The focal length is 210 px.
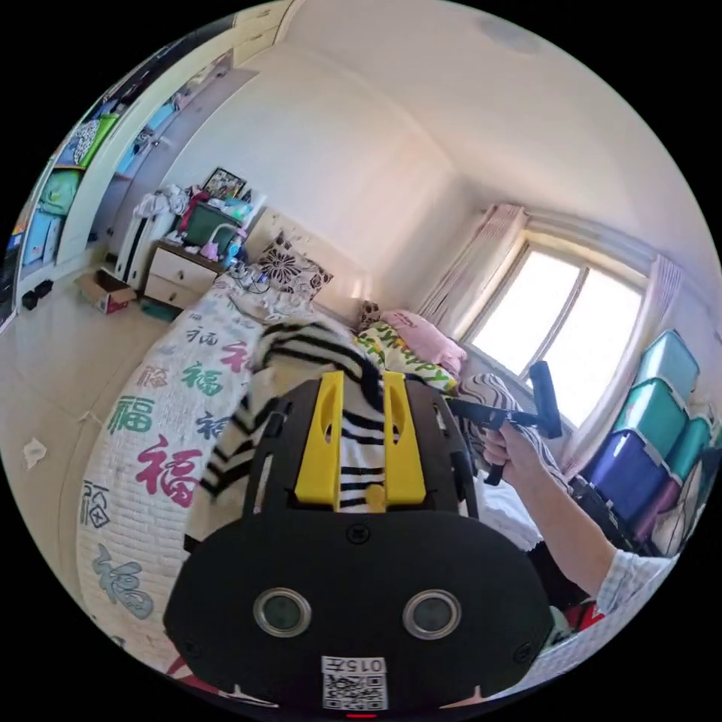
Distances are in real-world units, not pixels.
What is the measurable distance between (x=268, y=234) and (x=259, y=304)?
995 millimetres

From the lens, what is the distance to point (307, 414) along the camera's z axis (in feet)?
0.295

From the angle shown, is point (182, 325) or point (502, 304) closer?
point (182, 325)

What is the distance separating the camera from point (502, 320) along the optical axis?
1820mm

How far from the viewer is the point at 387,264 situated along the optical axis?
7.044 feet

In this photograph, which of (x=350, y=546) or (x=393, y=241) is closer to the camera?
(x=350, y=546)

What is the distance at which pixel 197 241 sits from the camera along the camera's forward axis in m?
1.030

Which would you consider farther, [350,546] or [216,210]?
[216,210]

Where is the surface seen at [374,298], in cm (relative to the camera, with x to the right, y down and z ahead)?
(10.8, -76.2, 225.8)

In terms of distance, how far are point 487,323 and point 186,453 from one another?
237.0cm

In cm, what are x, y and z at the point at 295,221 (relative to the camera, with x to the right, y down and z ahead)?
(-61.9, -129.3, 153.9)

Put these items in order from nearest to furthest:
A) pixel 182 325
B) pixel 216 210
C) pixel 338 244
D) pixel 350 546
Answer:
1. pixel 350 546
2. pixel 182 325
3. pixel 216 210
4. pixel 338 244

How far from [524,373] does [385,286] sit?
1681 mm

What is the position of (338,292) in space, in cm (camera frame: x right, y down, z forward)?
(-26.3, -74.7, 201.5)

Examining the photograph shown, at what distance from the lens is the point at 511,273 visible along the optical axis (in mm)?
1807

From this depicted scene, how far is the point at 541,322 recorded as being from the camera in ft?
4.950

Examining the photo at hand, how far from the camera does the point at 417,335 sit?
167.4cm

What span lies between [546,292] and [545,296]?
0.145 feet

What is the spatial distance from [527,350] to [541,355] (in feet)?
0.472

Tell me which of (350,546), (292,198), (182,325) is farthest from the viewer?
(292,198)

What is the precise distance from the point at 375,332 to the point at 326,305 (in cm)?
60.0

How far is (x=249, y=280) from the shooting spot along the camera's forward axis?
119.6cm

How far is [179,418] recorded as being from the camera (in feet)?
0.959
